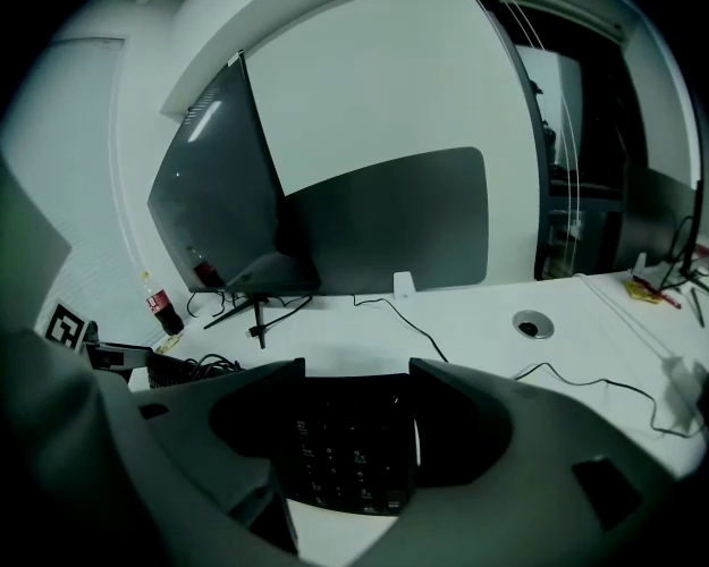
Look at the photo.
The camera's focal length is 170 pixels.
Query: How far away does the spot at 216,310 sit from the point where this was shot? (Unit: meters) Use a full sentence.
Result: From where the picture was taken, the spot at 216,310 is about 0.552 meters away.
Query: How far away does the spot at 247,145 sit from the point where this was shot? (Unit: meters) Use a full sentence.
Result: From where the picture was taken, the spot at 247,145 is about 0.160 meters away.
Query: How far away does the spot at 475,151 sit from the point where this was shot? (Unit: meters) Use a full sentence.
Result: From where the picture was taken, the spot at 475,151 is about 0.183 meters away.
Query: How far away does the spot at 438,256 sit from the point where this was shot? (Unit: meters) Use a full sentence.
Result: From where the picture was taken, the spot at 438,256 is about 0.285 meters away.
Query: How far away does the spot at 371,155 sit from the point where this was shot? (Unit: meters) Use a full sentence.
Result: From where the picture was taken, the spot at 371,155 is about 0.235 meters away.
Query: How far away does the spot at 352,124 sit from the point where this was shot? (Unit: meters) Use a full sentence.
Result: From where the picture was taken, the spot at 352,124 is about 0.213 meters away.
